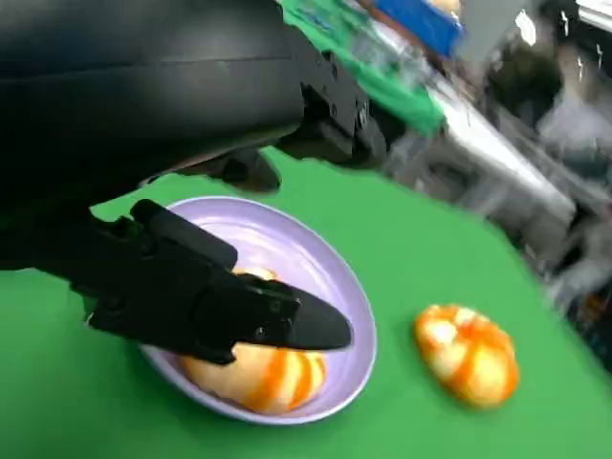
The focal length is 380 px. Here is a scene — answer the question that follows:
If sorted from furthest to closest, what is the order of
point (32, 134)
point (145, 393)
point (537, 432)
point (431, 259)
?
point (431, 259) → point (537, 432) → point (145, 393) → point (32, 134)

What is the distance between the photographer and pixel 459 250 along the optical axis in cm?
57.0

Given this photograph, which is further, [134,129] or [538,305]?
[538,305]

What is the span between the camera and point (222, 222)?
33.0 centimetres

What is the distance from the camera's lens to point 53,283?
9.06 inches

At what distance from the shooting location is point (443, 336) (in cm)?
34.0

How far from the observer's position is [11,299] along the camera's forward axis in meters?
0.212

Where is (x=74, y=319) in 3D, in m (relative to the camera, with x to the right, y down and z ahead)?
(-0.140, 0.053, 0.220)

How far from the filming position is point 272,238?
1.140 ft

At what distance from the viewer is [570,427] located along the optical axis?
14.79 inches

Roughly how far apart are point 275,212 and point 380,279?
5.52 inches

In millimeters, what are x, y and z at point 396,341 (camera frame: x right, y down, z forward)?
(78, 102, 345)

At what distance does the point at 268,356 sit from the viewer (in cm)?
21.9

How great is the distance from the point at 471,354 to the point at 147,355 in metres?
0.262

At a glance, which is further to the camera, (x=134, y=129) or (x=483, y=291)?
(x=483, y=291)

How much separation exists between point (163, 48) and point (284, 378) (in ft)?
0.649

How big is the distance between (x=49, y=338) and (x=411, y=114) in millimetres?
784

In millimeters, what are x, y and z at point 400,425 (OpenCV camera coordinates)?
(66, 145, 278)

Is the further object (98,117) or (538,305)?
(538,305)

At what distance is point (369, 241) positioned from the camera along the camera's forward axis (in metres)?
0.457

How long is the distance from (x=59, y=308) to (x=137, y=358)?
5.5 cm

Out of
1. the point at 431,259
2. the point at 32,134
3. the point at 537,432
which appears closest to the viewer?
the point at 32,134

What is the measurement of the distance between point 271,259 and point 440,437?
195 millimetres
